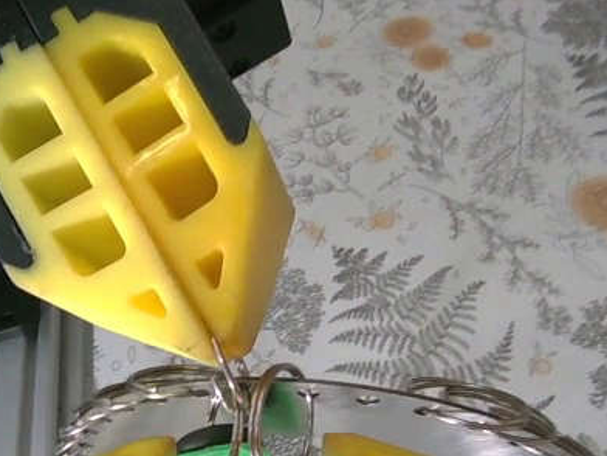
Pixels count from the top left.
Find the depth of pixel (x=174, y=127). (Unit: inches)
4.2 inches.
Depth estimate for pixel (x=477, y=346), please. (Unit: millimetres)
329 millimetres.
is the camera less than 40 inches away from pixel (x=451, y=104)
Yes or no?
Yes.
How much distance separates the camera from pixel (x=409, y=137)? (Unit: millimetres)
430 millimetres.
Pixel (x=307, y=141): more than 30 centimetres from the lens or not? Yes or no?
Yes.
